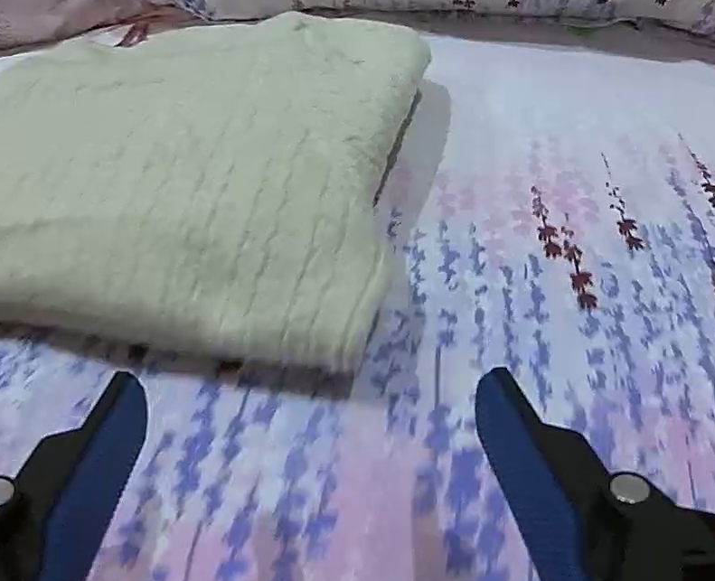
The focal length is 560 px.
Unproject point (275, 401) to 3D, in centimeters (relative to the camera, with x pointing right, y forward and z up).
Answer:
(-2.8, 18.9, -3.8)

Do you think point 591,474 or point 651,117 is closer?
point 591,474

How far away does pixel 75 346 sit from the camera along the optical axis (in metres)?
0.205

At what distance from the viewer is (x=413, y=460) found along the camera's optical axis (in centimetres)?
17.1

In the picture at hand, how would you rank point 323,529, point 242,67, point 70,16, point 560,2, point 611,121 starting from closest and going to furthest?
point 323,529
point 242,67
point 611,121
point 560,2
point 70,16

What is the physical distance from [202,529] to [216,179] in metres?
0.120

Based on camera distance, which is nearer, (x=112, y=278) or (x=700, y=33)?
(x=112, y=278)

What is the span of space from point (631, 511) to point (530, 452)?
2.3 centimetres

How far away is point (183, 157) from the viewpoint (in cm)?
19.9

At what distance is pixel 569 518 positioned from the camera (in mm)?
76

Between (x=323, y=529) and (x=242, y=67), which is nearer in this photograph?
(x=323, y=529)

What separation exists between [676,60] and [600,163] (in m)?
0.163

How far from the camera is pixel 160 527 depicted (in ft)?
0.522

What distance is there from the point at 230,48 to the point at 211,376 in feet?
0.550

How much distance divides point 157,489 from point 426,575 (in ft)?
0.290

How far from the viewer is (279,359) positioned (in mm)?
179

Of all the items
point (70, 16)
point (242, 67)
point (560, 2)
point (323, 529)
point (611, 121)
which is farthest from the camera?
point (70, 16)

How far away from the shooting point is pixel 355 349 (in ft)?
0.573

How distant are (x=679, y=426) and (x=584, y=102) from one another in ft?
0.672

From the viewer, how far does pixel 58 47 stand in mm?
309

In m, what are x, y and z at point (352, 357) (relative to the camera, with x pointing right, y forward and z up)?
(-0.001, 0.176, -0.021)

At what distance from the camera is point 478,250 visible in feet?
0.748

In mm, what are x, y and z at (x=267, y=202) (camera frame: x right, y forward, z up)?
(-31, 188, 30)
